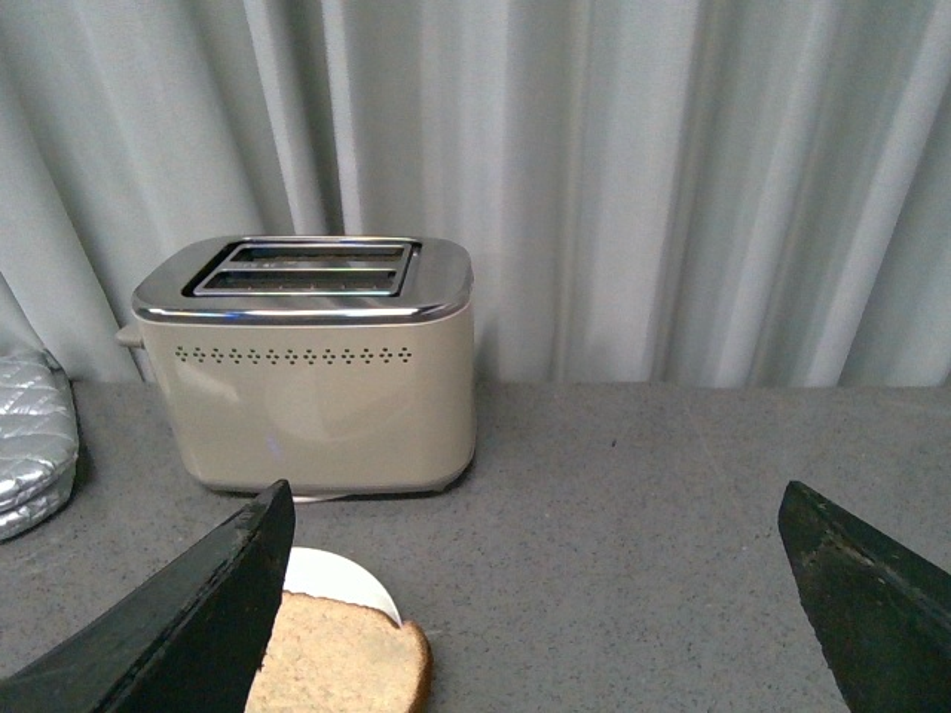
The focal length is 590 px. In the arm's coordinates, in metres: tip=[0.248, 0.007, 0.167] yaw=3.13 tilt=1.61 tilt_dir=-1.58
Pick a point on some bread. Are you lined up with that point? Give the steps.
Bread: pixel (339, 673)
Where the gripper would land if it went straight down: below the picture
Offset right in the picture ≈ -0.097 m
Offset up in the picture ≈ 0.142 m
Picture right, in the arm's axes = (cos(yaw), sin(yaw)) = (cos(3.13), sin(3.13)) = (-1.000, 0.012)
Picture up, in the arm's axes = (-sin(yaw), cos(yaw)) = (-0.012, -1.000)
Move = offset right * picture right + offset up * picture up = -0.097 * (-1.000, 0.012) + 0.142 * (-0.012, -1.000) = (0.095, -0.143) m
Target = tip + move = (0.248, 0.007) + (0.095, -0.143) = (0.343, -0.136) m
Distance to move = sqrt(0.095^2 + (-0.143)^2) = 0.172 m
Lined up (within 0.02 m)? 0.172 >= 0.02, so no
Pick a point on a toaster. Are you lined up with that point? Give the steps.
Toaster: pixel (320, 386)
Where the gripper would land if it went straight down: below the picture
Offset right in the picture ≈ -0.126 m
Offset up in the picture ≈ 0.293 m
Picture right, in the arm's axes = (cos(yaw), sin(yaw)) = (cos(3.13), sin(3.13)) = (-1.000, 0.012)
Picture up, in the arm's axes = (-sin(yaw), cos(yaw)) = (-0.012, -1.000)
Move = offset right * picture right + offset up * picture up = -0.126 * (-1.000, 0.012) + 0.293 * (-0.012, -1.000) = (0.122, -0.295) m
Target = tip + move = (0.248, 0.007) + (0.122, -0.295) = (0.370, -0.288) m
Distance to move = sqrt(0.122^2 + (-0.295)^2) = 0.319 m
Lined up (within 0.02 m)? 0.319 >= 0.02, so no
